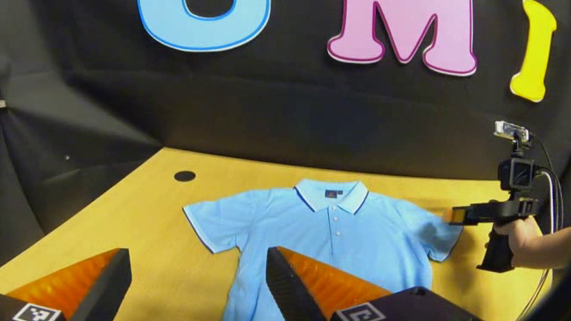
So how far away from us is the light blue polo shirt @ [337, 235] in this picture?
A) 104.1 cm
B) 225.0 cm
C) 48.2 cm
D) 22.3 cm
C
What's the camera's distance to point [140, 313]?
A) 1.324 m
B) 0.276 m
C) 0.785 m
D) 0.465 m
B
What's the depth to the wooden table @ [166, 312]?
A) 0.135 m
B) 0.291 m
B
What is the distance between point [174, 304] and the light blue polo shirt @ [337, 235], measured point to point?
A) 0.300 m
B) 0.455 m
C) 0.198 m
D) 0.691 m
A
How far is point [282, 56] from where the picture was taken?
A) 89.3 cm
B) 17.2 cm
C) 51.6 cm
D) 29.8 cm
C
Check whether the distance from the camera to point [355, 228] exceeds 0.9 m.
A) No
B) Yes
A
